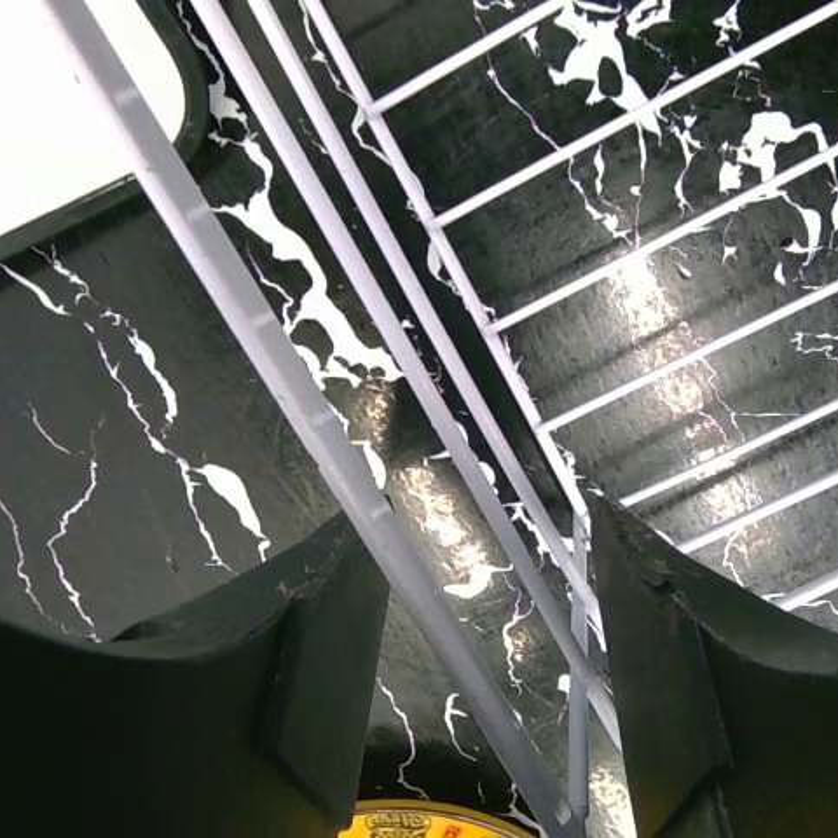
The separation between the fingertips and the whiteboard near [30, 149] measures 6 in.
